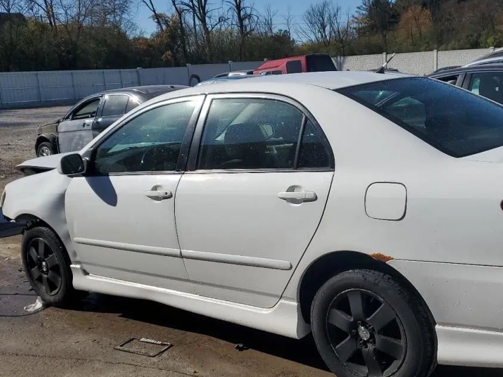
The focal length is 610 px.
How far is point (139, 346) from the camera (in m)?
4.18
